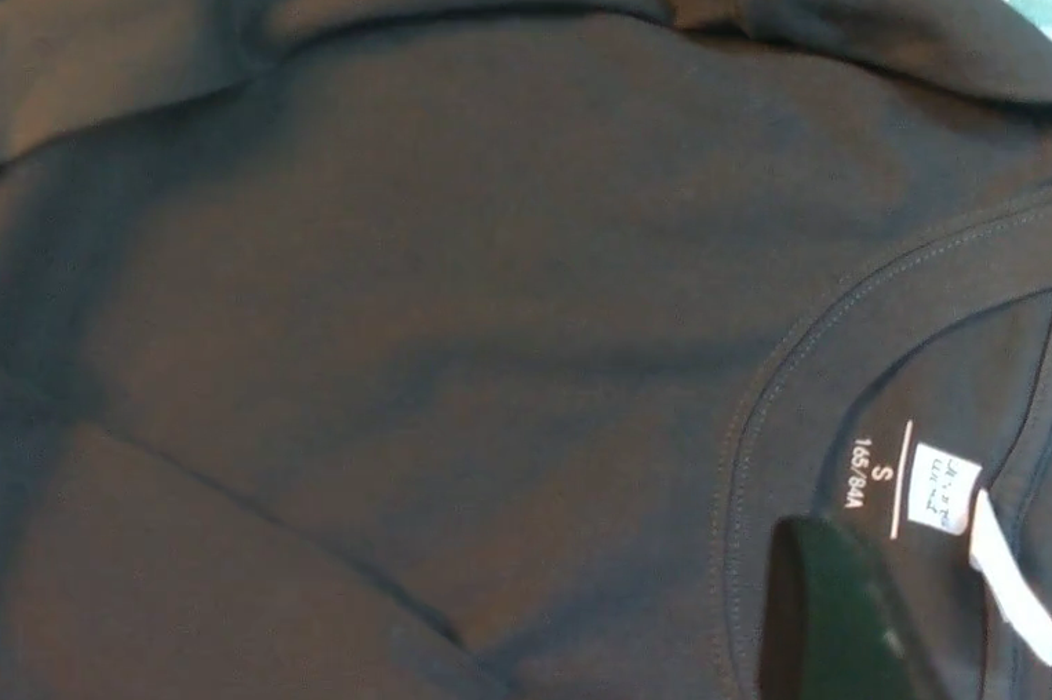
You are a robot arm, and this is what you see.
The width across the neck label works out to 0.017 m.
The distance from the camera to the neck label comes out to 0.326 m.
